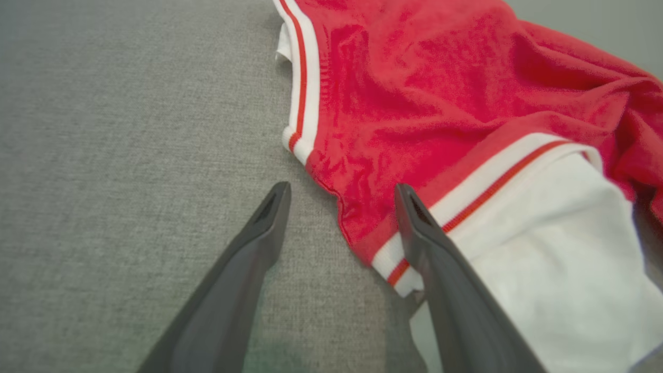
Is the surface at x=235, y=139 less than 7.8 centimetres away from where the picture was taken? Nope.
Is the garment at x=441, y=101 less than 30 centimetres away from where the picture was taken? Yep.
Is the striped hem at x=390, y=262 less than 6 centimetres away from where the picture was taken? Nope.
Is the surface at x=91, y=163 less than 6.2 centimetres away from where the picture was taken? Nope.
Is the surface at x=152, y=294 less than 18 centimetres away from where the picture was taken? Yep.
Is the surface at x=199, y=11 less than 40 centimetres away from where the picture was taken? Yep.
